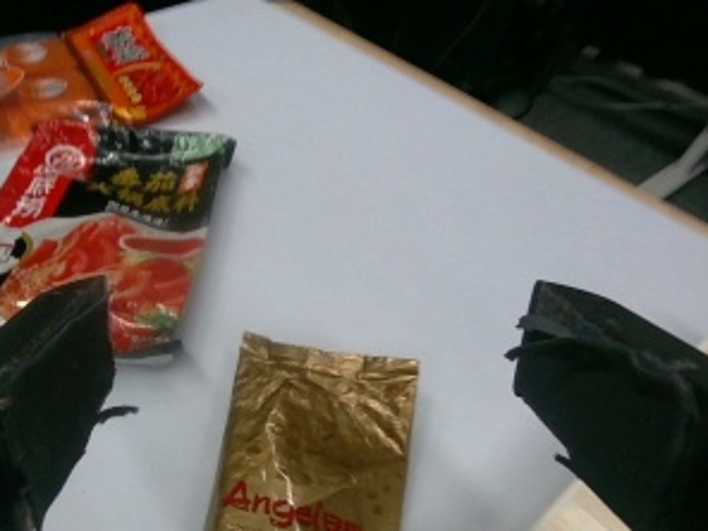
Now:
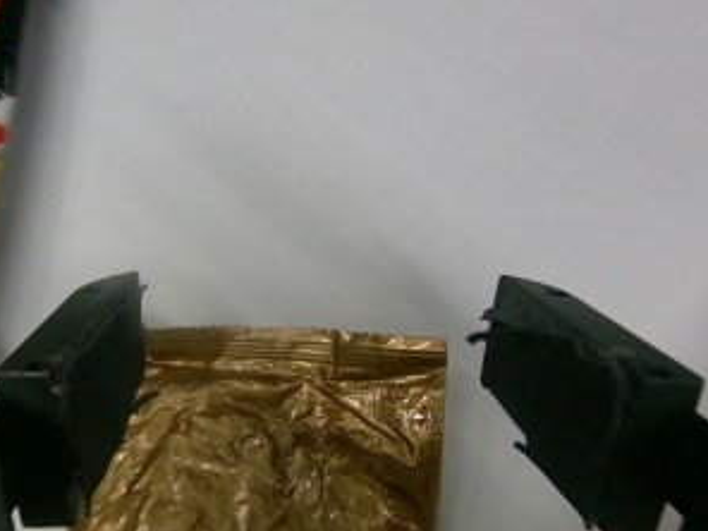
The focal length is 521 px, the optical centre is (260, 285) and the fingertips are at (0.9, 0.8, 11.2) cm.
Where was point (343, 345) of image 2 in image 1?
[368, 362]
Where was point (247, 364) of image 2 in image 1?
[318, 367]
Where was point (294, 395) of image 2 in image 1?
[342, 383]
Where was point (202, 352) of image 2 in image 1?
[298, 359]
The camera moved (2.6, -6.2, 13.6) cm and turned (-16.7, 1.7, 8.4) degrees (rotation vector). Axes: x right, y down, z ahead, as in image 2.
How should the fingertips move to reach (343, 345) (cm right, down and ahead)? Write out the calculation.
In image 1: (368, 362)
Lens distortion: small
Corrected for the turn = (368, 362) rotated by (16.7, -1.7, -8.4) degrees = (351, 194)
Parallax in y = 194 - 345 = -151 px
Pixels from centre = 194 - 285 = -91 px
Depth = (focal length * move down - pixels from centre * move ahead) / parallax = (521 * (-6.2) - (-91) * 13.6) / (-151) = (-3230.2 - (-1237.6)) / (-151) = -1992.6 / (-151) = 13.2 cm
Right of the camera = (x - centre x) * depth / focal length = (343 - 260) * 13.2 / 521 = 2.1 cm
Down from the camera = (y - centre y) * depth / focal length = (345 - 285) * 13.2 / 521 = 1.5 cm
From the fingertips = (right, down, depth) - fingertips = (2.1, 1.5, 13.2) - (0.9, 0.8, 11.2) = (1.2, 0.7, 2.0) cm
Would the fingertips close on that exact spot? no
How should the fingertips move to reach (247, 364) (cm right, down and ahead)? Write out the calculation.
In image 1: (318, 367)
Lens distortion: small
Corrected for the turn = (318, 367) rotated by (16.7, -1.7, -8.4) degrees = (302, 206)
Parallax in y = 206 - 364 = -158 px
Pixels from centre = 206 - 285 = -79 px
Depth = (focal length * move down - pixels from centre * move ahead) / parallax = (521 * (-6.2) - (-79) * 13.6) / (-158) = (-3230.2 - (-1074.4)) / (-158) = -2155.8 / (-158) = 13.6 cm
Right of the camera = (x - centre x) * depth / focal length = (247 - 260) * 13.6 / 521 = -0.3 cm
Down from the camera = (y - centre y) * depth / focal length = (364 - 285) * 13.6 / 521 = 2.1 cm
From the fingertips = (right, down, depth) - fingertips = (-0.3, 2.1, 13.6) - (0.9, 0.8, 11.2) = (-1.2, 1.3, 2.4) cm
Would the fingertips close on that exact spot? no
